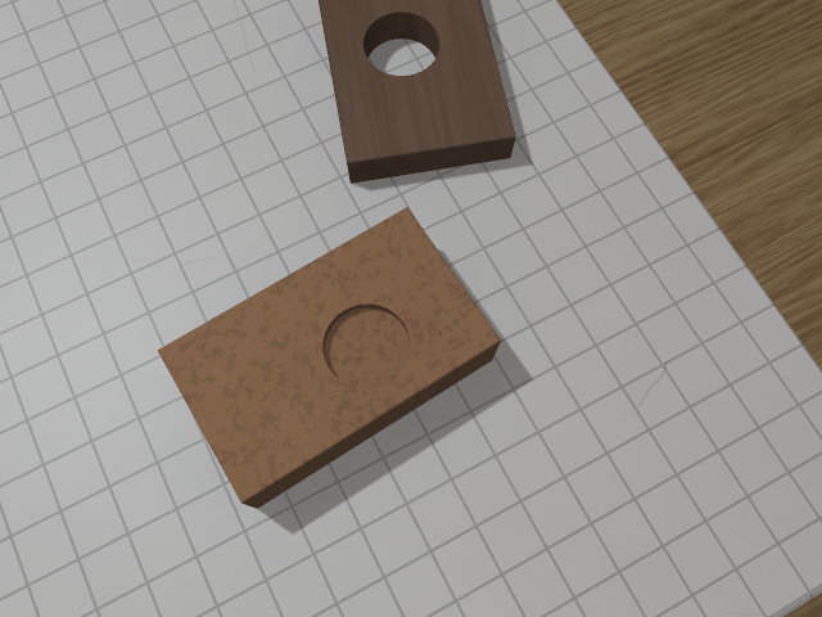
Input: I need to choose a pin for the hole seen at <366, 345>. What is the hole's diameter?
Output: 3.3 centimetres
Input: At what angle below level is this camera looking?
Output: 71°
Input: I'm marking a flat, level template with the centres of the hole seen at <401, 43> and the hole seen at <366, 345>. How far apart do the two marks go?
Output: 14.5 centimetres
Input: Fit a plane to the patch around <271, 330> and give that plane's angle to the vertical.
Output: 90°
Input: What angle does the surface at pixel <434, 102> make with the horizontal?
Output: 0°
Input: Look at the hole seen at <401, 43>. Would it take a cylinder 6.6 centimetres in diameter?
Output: No
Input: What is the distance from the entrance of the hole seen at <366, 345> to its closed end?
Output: 0.5 centimetres
